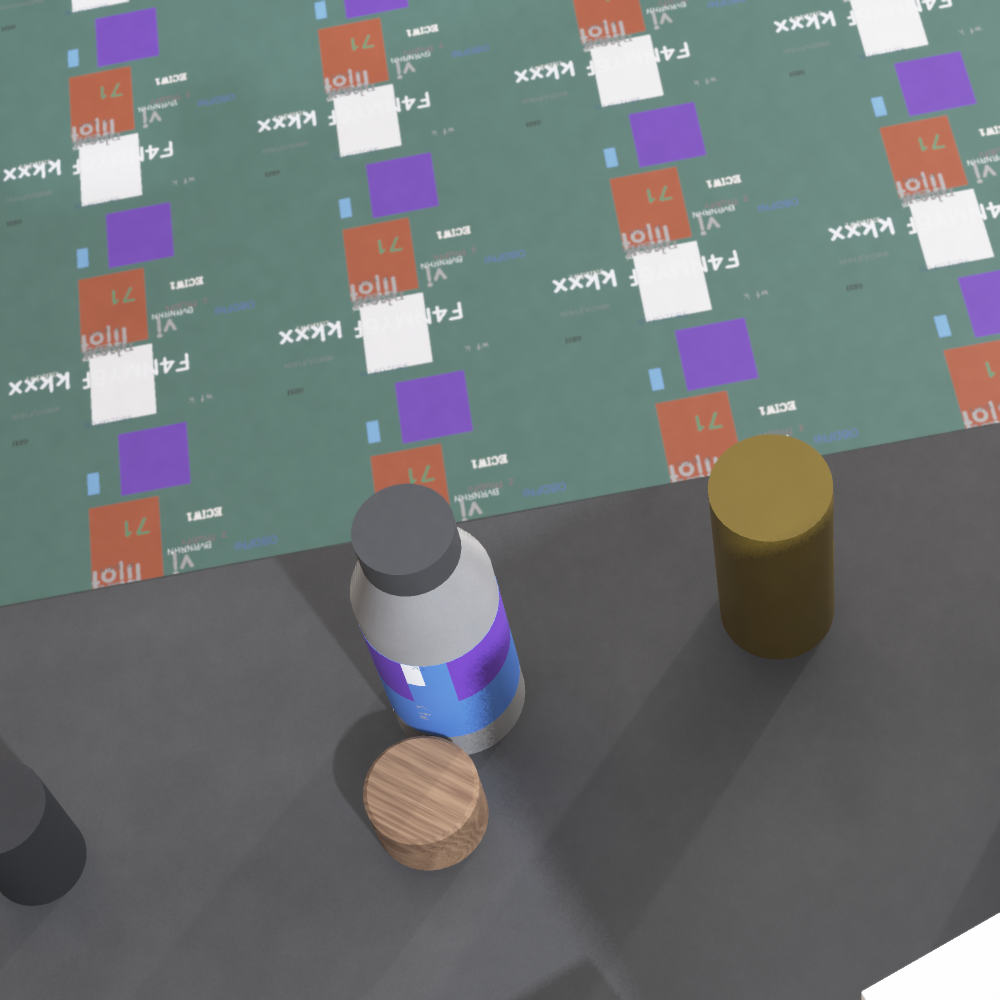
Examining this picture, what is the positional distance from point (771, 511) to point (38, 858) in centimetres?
24.8

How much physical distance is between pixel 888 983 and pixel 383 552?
9.31 inches

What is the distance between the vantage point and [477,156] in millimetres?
1890

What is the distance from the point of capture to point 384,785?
2.304ft

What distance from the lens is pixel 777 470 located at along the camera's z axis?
678 mm

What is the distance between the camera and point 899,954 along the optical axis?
679 millimetres

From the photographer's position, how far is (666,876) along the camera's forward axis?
0.701 metres

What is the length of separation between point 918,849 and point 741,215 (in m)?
1.180

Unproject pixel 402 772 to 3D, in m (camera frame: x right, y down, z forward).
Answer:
(-0.030, 0.084, 0.704)

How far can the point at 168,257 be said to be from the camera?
6.166 ft

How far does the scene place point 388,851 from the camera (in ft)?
2.335

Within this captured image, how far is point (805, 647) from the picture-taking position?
2.395 feet

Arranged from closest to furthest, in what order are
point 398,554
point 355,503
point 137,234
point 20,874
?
point 398,554 < point 20,874 < point 355,503 < point 137,234

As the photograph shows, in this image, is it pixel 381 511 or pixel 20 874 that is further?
pixel 20 874

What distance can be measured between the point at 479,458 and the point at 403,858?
1.044m

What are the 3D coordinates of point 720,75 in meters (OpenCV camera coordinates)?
(0.184, -0.355, 1.900)

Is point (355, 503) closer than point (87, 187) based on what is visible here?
Yes
